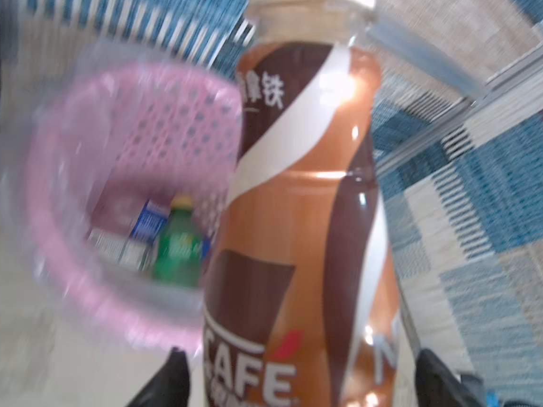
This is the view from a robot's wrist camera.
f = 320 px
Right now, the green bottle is 36.6 cm from the gripper tips.
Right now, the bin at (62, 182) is 23.0 cm from the gripper tips.
